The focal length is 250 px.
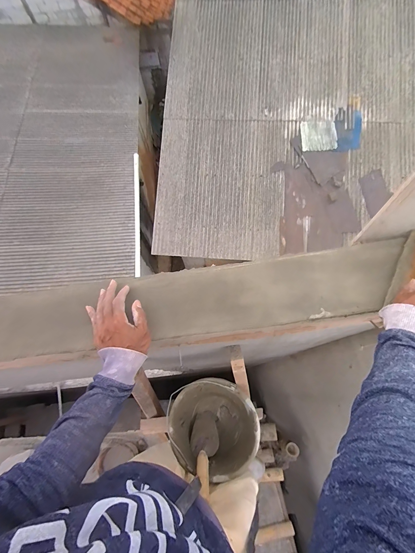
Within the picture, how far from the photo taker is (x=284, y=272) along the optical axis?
49.1 centimetres

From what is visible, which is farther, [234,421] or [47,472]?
[234,421]

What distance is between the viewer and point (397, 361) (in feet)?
1.113

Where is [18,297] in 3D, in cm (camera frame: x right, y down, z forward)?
(-38.1, 4.3, 50.1)

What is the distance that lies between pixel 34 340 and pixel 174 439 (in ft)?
1.691

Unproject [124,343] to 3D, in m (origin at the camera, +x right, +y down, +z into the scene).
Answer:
(-0.142, 0.115, 0.425)

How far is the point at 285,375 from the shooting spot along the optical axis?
6.780 feet

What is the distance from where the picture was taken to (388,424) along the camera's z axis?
0.289m

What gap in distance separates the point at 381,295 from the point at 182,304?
367mm

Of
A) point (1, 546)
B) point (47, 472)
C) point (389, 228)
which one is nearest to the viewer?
point (1, 546)

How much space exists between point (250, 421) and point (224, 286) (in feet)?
1.652

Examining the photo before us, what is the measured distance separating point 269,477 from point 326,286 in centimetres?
160.3

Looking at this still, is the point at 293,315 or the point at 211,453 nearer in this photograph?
the point at 293,315

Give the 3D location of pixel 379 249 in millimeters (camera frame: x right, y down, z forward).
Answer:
(344, -54, 497)

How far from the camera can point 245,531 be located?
0.522m

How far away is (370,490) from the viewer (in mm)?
258

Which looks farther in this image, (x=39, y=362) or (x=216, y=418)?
(x=216, y=418)

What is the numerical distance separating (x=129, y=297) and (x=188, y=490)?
15.63 inches

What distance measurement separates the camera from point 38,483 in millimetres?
313

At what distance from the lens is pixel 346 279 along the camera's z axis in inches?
18.75

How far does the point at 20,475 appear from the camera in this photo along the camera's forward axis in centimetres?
31.6

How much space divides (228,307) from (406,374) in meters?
0.275

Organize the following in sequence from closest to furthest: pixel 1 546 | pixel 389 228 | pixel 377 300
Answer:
1. pixel 1 546
2. pixel 377 300
3. pixel 389 228
